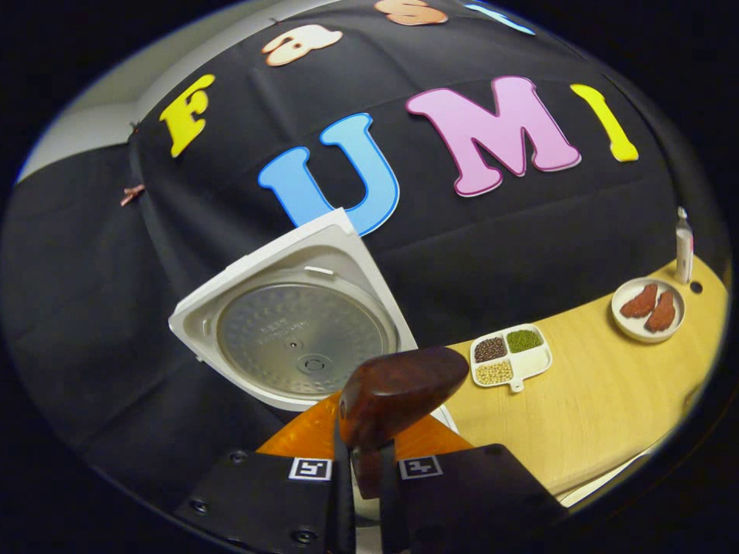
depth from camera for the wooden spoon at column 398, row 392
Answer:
approx. 59 mm
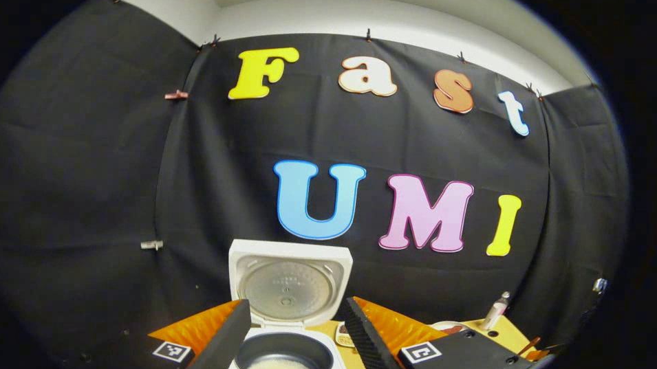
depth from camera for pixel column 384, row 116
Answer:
approx. 797 mm
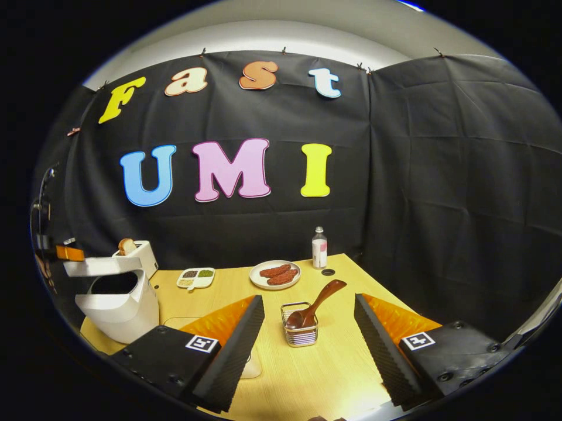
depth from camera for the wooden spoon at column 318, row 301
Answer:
approx. 325 mm
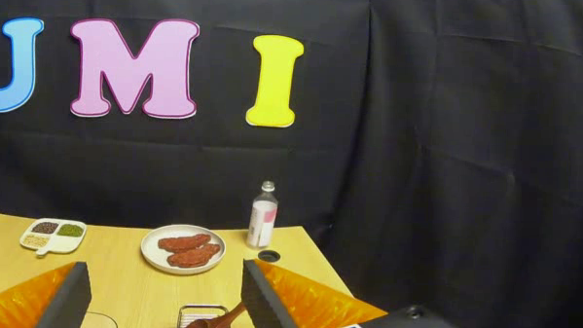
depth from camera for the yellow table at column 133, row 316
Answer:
approx. 443 mm
